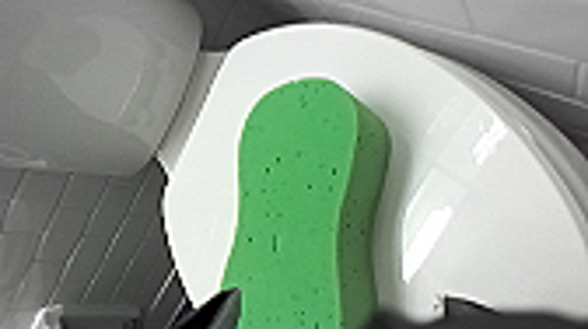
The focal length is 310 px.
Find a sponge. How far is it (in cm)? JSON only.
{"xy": [302, 211], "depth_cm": 22.3}
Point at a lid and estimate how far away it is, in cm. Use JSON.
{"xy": [456, 176], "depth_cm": 21.9}
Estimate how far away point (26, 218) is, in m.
0.663
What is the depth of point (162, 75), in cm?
49.8
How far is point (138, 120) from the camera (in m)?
0.507
